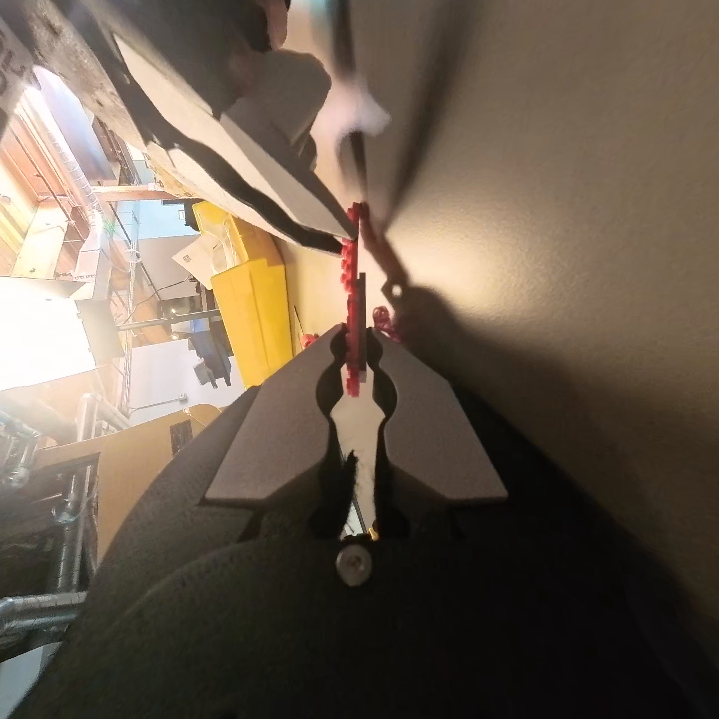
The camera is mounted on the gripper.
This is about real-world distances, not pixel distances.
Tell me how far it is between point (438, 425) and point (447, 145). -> 7.8 centimeters.
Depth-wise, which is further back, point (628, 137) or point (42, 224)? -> Point (42, 224).
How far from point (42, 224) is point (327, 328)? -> 649.4 centimeters.
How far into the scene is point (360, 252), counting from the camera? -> 16.2 centimeters.
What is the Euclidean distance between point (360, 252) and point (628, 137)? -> 12.4 centimeters.
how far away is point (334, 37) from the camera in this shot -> 13.8 centimeters.
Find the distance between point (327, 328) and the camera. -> 27.1 centimeters.
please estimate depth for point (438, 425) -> 8.2 centimeters.
